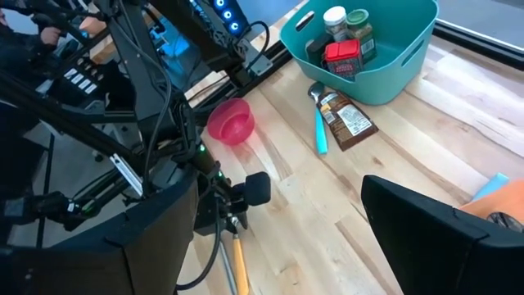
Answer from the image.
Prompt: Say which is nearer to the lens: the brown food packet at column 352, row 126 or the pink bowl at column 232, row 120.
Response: brown food packet

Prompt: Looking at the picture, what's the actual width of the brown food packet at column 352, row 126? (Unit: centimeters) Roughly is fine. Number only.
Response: 7

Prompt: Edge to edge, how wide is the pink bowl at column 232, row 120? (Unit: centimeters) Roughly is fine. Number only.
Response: 11

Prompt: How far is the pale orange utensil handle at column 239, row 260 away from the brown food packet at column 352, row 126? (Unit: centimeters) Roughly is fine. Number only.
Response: 33

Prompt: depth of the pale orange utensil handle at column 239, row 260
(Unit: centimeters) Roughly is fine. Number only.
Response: 48

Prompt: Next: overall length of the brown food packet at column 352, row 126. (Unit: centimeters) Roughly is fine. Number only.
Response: 12

